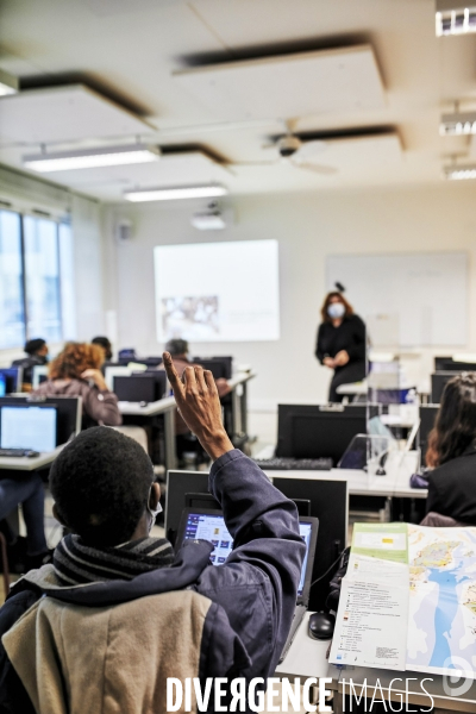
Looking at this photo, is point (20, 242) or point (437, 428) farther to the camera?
point (20, 242)

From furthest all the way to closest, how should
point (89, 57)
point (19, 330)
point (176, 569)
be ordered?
point (19, 330) > point (89, 57) > point (176, 569)

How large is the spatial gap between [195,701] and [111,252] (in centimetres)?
934

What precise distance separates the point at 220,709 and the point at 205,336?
28.6 feet

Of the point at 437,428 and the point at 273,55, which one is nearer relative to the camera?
the point at 437,428

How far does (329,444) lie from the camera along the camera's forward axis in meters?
3.21

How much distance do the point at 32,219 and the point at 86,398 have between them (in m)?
4.47

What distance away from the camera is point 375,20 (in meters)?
3.70

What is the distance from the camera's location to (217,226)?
9.12m

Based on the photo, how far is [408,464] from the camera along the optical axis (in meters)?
3.31

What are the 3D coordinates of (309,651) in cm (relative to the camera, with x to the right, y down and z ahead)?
(17, 71, 154)

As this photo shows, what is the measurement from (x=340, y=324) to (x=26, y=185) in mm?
4090

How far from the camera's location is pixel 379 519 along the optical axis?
3105mm

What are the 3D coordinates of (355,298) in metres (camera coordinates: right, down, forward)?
(1.67, -0.84, 9.04)

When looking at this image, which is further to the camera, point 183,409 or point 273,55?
point 273,55

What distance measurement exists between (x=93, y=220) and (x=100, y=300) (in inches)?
46.6

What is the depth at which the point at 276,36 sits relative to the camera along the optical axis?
3.88 m

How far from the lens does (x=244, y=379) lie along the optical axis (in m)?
6.76

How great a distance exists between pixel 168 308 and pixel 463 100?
555 centimetres

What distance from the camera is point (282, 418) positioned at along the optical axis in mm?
3193

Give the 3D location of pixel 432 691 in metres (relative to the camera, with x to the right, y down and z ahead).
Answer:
(0.42, 0.72, 1.36)

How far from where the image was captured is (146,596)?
0.90 meters

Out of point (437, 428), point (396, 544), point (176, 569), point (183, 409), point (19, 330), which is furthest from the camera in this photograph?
point (19, 330)
